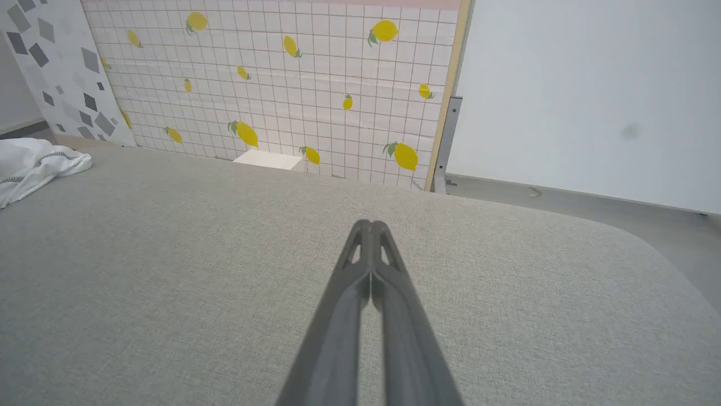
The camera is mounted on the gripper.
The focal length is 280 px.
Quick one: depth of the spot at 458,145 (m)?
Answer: 1.047m
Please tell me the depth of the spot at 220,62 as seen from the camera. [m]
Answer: 0.901m
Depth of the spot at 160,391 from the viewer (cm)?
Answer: 19.4cm
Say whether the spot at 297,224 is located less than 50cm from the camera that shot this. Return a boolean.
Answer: true
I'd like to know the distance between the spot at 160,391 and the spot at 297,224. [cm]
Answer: 19.9cm
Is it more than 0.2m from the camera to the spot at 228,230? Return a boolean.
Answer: true
